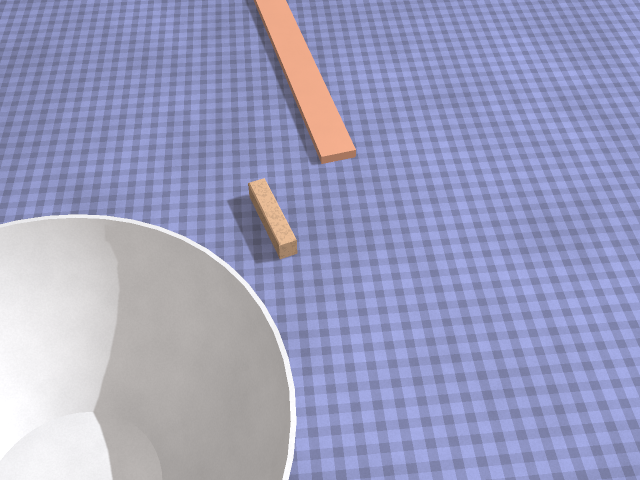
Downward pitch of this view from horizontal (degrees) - 50 degrees
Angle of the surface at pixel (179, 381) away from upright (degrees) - 43 degrees
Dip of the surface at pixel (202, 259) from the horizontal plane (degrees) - 67 degrees
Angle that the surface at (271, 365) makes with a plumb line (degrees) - 26 degrees
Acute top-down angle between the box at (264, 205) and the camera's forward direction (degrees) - 23 degrees
